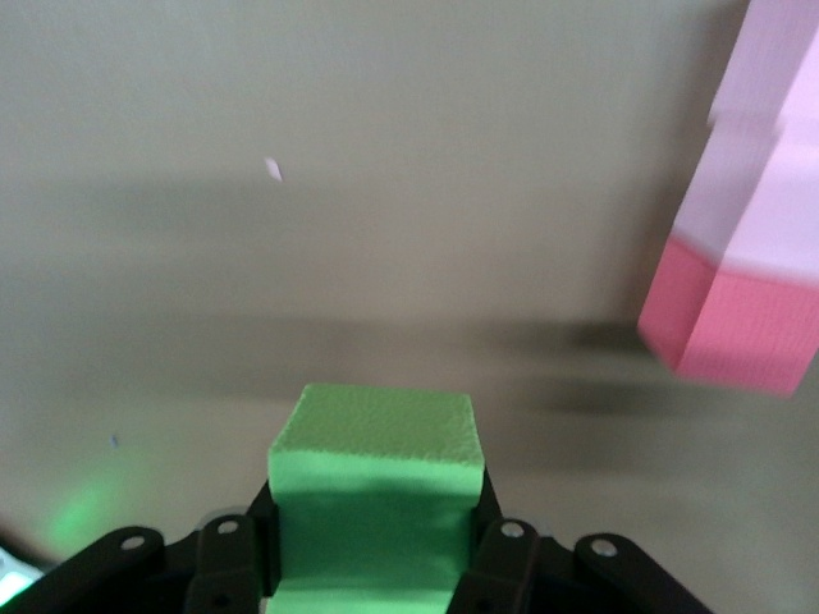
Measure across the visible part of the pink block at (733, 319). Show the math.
Real size ≈ 5.6 cm
Endpoints: (712, 382), (749, 275)
Size in pixels = √((749 - 712)² + (382 - 275)²) = 113 px
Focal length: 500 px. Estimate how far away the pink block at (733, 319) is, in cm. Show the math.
Depth = focal length × real size / size in pixels = 500 × 5.6 / 113 = 24.8 cm
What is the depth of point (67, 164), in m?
0.292
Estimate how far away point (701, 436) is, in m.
0.329
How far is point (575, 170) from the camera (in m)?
0.267
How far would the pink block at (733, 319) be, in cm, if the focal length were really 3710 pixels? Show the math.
Depth = focal length × real size / size in pixels = 3710 × 5.6 / 113 = 183.9 cm
